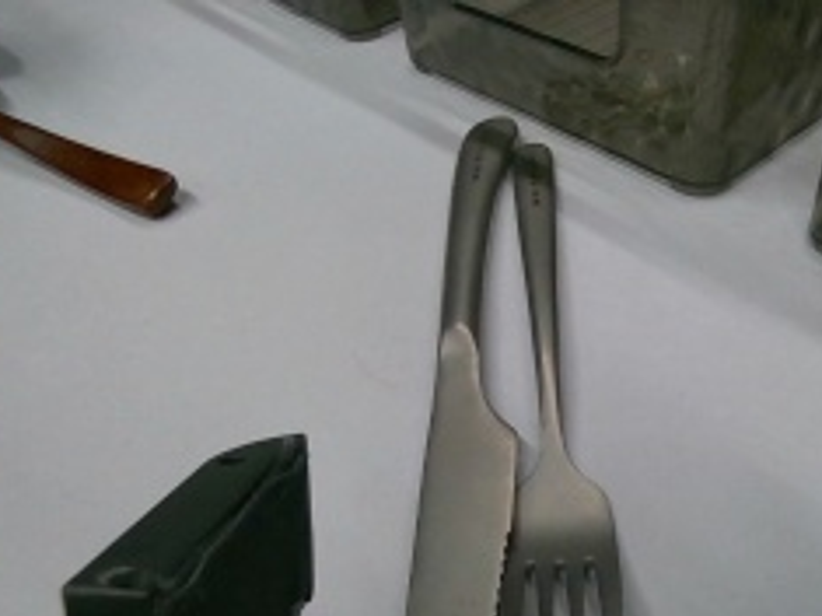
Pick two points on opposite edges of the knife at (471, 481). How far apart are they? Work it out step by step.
Physical size ≈ 1.9 cm
Endpoints: (424, 476), (511, 486)
Apparent size = √((511 - 424)² + (486 - 476)²) = 88 px
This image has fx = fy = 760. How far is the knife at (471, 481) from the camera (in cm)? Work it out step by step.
Depth = focal length × physical size / apparent size = 760 × 1.9 / 88 = 16.4 cm
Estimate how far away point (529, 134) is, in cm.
25.9
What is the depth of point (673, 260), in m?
0.21
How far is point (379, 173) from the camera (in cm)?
25.2
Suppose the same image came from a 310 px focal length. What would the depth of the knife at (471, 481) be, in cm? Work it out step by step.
Depth = focal length × physical size / apparent size = 310 × 1.9 / 88 = 6.7 cm
